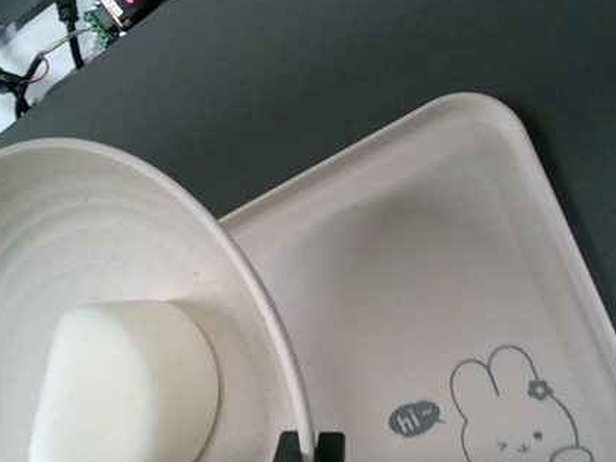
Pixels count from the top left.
distance camera to point [287, 218] (centimeters) ... 31.6
camera range to point [420, 82] (centimeters) ... 29.0
point [47, 279] range from camera (centimeters) ... 21.4
